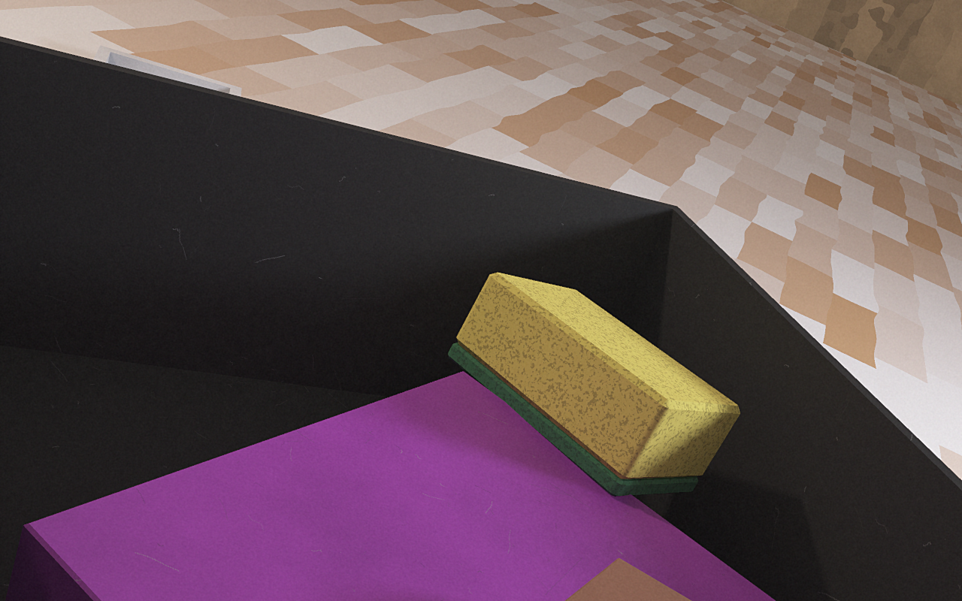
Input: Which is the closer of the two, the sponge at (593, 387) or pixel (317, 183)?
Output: The sponge at (593, 387)
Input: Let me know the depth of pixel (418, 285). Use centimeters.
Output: Approx. 45 centimeters
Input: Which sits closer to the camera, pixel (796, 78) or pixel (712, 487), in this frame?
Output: Pixel (712, 487)
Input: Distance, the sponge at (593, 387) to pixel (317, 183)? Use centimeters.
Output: Approx. 14 centimeters
